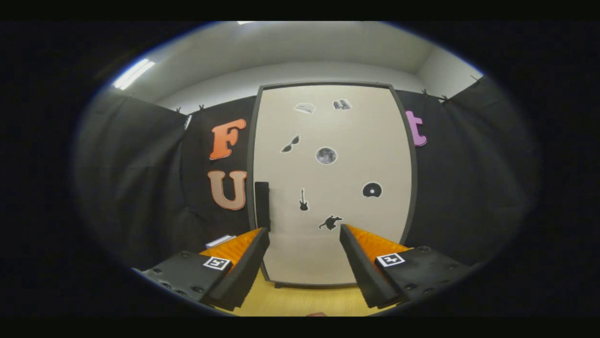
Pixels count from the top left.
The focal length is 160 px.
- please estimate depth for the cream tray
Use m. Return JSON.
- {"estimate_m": null}
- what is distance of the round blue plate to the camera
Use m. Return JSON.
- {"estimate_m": null}
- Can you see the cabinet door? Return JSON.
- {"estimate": true}
